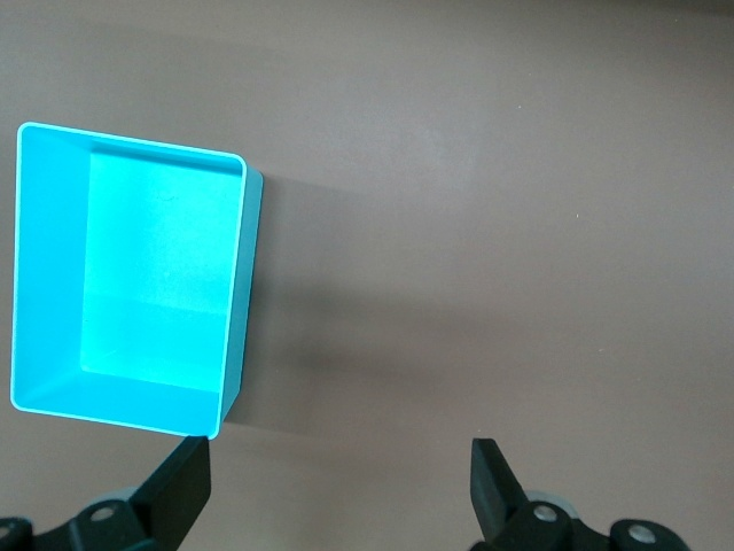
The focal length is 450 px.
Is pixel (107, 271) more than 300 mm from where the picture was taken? yes
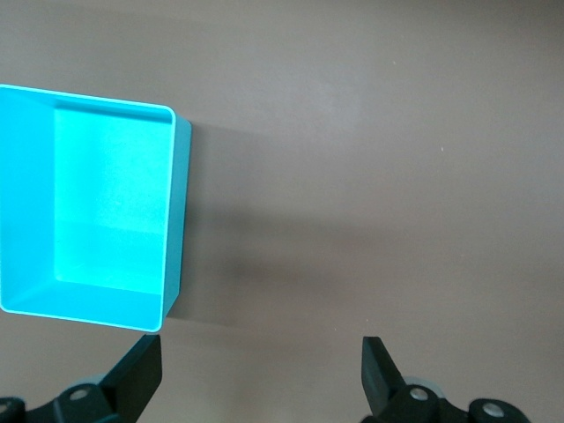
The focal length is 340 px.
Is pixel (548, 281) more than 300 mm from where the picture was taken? yes
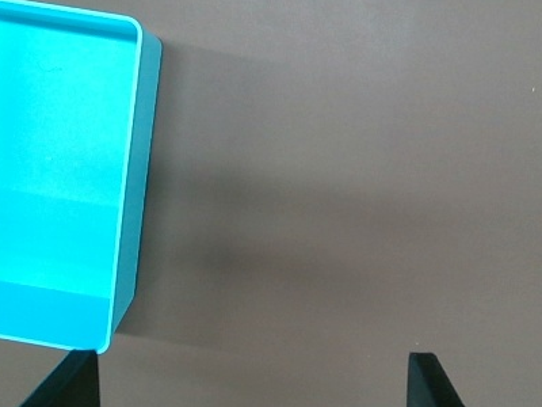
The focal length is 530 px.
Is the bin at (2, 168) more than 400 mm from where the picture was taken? yes
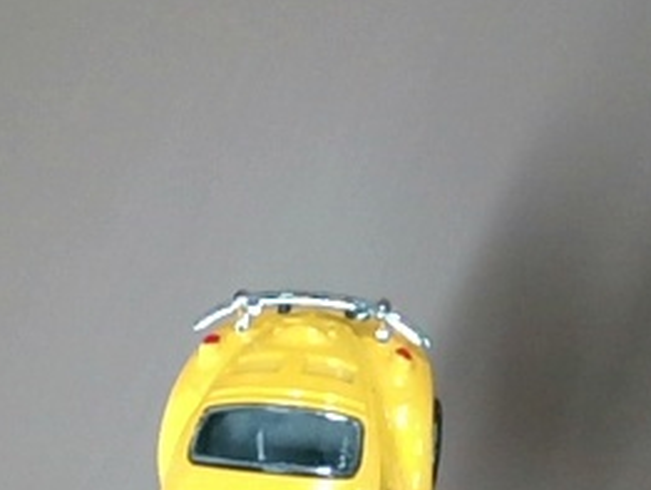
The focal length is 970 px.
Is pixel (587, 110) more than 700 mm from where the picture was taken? no
